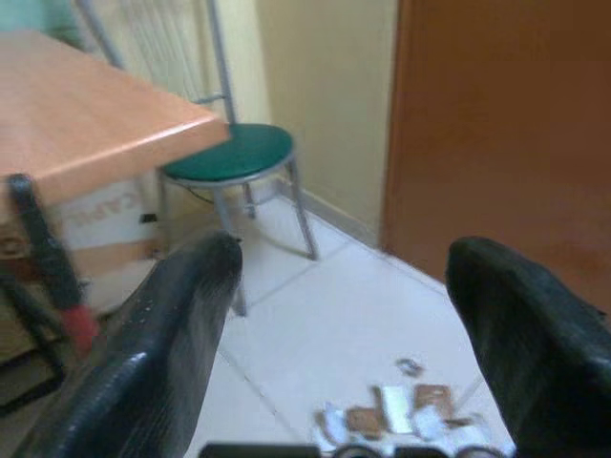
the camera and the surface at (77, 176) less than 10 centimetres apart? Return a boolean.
false
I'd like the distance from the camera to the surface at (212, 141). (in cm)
32.9 centimetres
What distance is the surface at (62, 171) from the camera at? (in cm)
26.3 centimetres
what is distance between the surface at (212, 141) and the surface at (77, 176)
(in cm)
10.6 centimetres
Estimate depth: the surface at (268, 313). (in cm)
106.9 centimetres
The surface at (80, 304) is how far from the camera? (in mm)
283 millimetres
